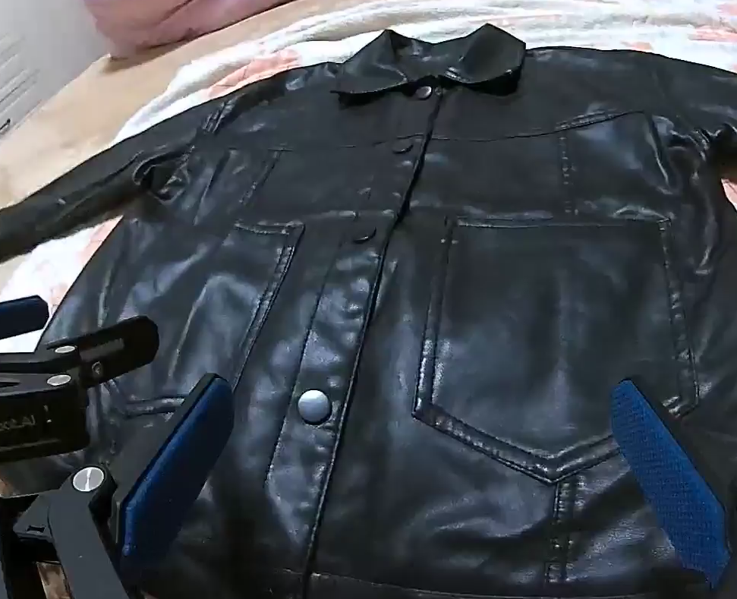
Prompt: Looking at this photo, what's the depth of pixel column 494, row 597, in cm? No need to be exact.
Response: Approximately 15 centimeters

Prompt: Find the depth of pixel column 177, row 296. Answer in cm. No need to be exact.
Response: Approximately 29 centimeters

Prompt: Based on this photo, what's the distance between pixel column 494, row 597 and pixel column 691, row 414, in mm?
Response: Approximately 111 millimeters

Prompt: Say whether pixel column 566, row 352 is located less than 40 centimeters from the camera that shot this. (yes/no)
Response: Yes

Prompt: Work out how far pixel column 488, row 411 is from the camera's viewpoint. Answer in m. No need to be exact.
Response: Approximately 0.19 meters

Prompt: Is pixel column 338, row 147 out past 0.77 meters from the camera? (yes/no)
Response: No

